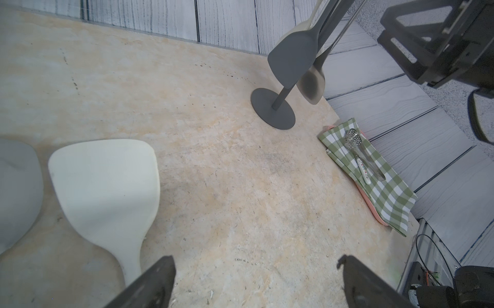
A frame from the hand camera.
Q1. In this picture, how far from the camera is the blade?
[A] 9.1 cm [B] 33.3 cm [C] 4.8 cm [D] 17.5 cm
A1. B

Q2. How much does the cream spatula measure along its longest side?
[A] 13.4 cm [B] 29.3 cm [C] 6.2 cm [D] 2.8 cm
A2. A

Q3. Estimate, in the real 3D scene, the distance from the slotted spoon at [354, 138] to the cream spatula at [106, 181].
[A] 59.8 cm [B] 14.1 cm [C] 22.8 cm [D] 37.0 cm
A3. A

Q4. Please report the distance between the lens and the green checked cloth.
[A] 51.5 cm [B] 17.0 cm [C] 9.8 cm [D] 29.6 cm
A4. A

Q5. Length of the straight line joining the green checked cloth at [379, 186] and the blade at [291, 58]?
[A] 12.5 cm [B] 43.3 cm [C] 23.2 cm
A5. B

